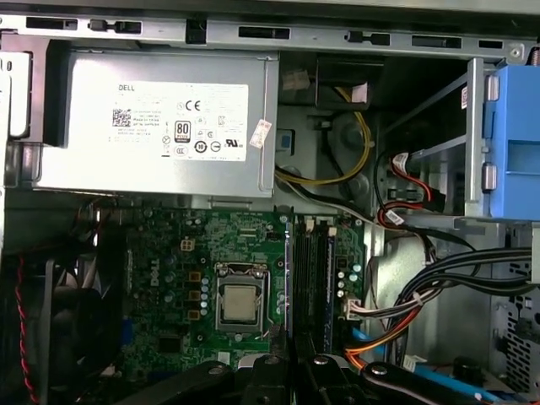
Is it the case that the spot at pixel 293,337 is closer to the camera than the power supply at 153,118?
Yes
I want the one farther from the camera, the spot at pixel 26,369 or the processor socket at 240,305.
The processor socket at 240,305
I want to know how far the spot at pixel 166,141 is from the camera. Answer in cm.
About 18.3 centimeters
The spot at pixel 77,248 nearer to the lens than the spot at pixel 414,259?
Yes
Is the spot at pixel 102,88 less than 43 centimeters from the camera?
Yes
